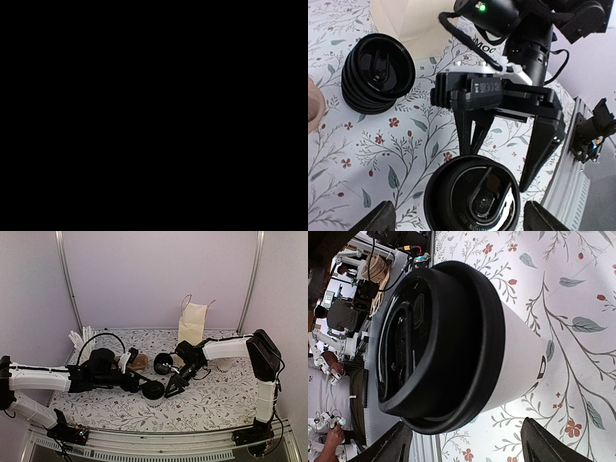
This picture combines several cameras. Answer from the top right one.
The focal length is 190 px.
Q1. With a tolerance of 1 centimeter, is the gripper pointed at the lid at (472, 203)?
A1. No

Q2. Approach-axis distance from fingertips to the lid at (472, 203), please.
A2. I'd say 28 millimeters.

